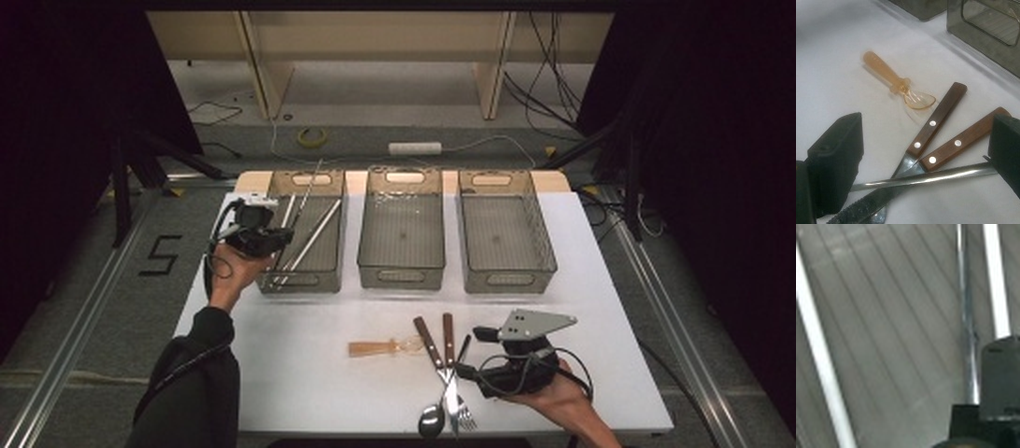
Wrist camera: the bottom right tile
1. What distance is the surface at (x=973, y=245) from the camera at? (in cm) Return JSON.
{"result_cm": 22.7}
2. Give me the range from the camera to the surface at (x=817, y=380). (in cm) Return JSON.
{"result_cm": 20.6}
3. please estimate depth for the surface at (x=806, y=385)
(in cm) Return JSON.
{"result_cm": 20.6}
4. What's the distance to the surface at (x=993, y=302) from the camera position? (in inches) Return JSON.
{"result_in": 8.3}
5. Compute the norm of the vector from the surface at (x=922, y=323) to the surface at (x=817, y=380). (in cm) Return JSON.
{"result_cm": 4.8}
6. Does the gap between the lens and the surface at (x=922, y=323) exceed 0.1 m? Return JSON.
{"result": true}
